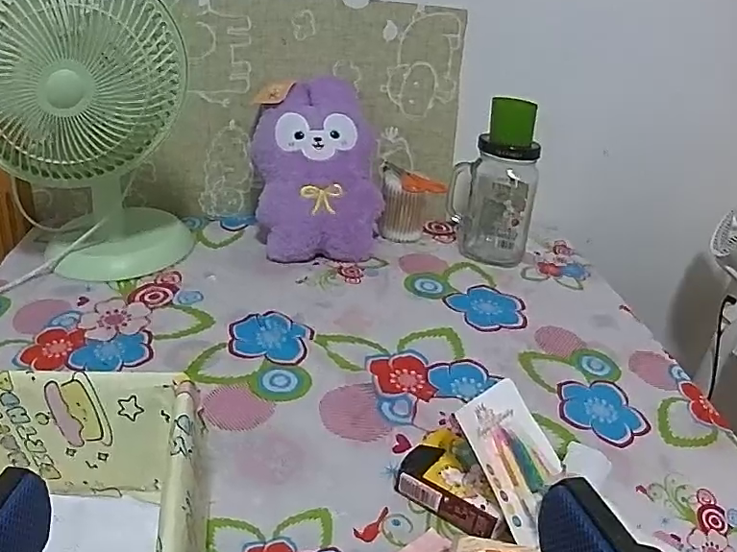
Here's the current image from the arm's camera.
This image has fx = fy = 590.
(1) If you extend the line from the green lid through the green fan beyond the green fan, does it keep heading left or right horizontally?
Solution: left
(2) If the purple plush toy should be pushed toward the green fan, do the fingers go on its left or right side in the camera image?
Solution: right
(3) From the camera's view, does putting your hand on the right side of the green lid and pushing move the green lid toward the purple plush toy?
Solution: yes
